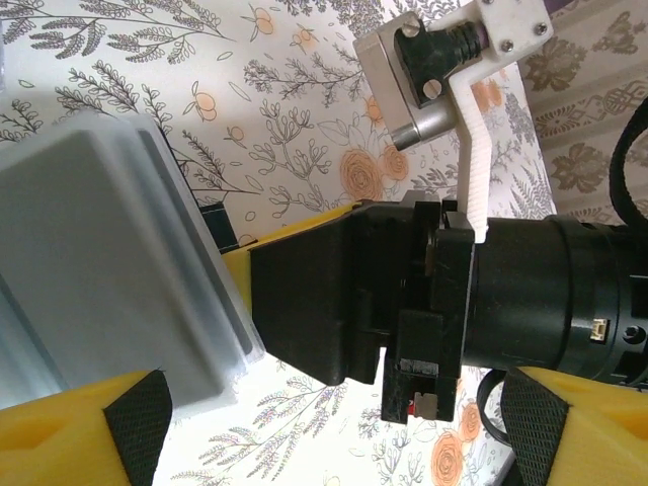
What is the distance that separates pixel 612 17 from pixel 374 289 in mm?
528

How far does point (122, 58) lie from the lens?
162 mm

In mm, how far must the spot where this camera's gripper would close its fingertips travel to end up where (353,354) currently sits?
45

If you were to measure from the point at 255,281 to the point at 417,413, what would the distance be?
6.7 centimetres

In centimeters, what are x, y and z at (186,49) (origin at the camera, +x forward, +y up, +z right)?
(18.3, 9.1, -6.6)

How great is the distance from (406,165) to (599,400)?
234 millimetres

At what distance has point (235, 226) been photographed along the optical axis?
0.612 ft

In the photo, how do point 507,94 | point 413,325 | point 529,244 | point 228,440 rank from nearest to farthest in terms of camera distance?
point 413,325, point 529,244, point 228,440, point 507,94

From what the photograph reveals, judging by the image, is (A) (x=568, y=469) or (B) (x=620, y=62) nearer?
(A) (x=568, y=469)

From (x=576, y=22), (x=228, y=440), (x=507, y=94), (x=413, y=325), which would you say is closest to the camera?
(x=413, y=325)

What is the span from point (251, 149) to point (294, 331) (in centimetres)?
10.3

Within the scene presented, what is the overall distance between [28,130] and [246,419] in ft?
0.468

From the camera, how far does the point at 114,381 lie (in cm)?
8.5

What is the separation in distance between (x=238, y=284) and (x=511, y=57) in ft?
0.365

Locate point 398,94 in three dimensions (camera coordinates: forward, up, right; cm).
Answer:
(12.4, 4.7, 2.2)

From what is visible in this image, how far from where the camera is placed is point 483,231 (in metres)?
0.118

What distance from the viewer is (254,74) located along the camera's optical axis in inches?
8.16

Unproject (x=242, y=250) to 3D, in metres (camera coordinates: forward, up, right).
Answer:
(0.138, -0.002, -0.030)

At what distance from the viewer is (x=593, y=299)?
0.392 ft

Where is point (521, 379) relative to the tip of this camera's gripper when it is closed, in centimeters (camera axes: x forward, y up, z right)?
(-0.9, 0.5, 4.0)

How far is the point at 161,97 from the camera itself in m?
0.171

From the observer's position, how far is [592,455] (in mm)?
63

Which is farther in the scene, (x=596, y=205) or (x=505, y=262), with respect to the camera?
(x=596, y=205)

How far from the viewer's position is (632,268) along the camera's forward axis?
0.119 meters

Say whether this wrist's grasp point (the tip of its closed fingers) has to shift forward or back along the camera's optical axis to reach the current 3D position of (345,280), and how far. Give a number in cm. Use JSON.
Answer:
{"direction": "forward", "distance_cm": 3.5}

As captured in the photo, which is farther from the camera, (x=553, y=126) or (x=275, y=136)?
(x=553, y=126)

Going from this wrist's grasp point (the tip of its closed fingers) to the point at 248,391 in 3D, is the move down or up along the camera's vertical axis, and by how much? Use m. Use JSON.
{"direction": "down", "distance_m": 0.033}
